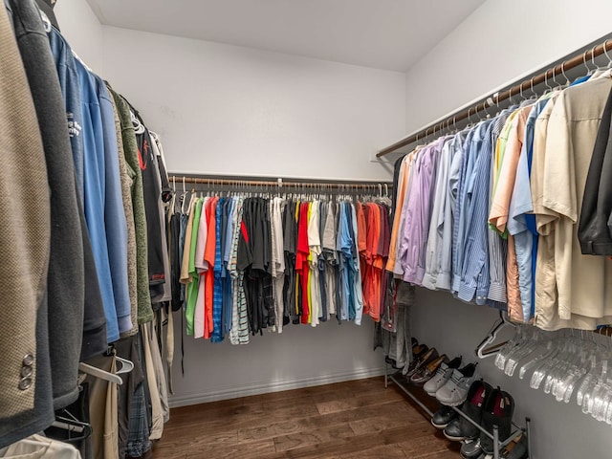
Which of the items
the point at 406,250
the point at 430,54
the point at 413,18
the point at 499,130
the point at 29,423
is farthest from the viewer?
the point at 430,54

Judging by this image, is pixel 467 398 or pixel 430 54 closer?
pixel 467 398

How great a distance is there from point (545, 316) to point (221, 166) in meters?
1.98

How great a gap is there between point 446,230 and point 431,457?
1.30 metres

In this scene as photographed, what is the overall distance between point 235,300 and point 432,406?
1.60 metres

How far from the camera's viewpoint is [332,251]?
1700mm

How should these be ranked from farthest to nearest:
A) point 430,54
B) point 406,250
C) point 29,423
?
point 430,54
point 406,250
point 29,423

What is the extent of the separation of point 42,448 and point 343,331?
1.89 m

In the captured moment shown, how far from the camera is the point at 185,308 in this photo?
1.59 metres

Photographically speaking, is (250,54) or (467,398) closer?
(467,398)

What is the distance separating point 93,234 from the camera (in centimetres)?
62

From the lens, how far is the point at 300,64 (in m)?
2.12

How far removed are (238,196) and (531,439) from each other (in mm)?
2203

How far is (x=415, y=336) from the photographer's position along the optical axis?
7.43 ft

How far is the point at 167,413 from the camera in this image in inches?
59.2

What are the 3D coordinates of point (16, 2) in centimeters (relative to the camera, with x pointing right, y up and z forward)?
(-49, 38, 43)

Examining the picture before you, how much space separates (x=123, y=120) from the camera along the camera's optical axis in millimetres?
904

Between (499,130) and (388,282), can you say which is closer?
(499,130)

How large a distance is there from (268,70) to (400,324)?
7.42 ft

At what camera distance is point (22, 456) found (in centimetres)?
69

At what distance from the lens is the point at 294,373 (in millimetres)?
2121

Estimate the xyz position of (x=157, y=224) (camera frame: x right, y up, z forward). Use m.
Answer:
(-0.60, 0.02, 1.03)

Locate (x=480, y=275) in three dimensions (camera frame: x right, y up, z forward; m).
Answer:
(0.72, -0.19, 1.05)
